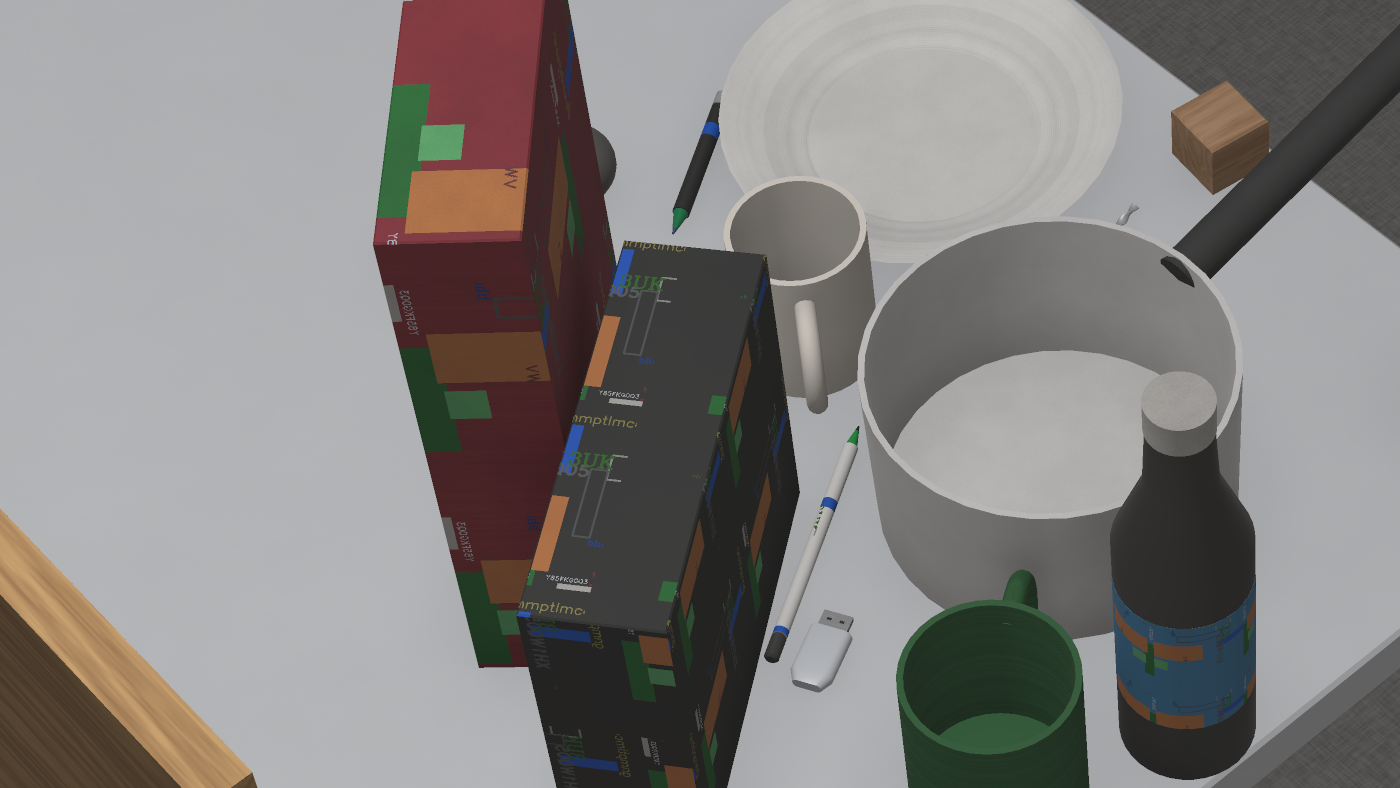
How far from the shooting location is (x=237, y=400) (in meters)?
2.094

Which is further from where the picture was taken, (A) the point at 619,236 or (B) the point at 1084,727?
(A) the point at 619,236

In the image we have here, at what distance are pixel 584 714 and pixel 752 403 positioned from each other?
0.523 ft

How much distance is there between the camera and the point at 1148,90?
7.072 feet

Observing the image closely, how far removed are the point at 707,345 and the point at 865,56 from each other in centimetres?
36.0

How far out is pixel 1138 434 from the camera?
2.022 meters

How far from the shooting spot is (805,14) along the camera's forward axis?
218.2 cm

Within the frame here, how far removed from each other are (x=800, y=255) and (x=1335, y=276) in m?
0.253

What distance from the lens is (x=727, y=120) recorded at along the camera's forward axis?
2141 millimetres

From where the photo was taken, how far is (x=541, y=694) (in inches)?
72.05

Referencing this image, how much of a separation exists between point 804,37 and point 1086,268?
243 mm

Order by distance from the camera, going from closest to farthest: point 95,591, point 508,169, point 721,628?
point 508,169, point 721,628, point 95,591

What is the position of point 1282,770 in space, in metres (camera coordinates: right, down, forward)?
(0.357, 0.231, 2.688)

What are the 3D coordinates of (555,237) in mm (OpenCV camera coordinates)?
(-60, -65, 1836)

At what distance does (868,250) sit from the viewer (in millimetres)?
2021

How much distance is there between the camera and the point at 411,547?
79.91 inches
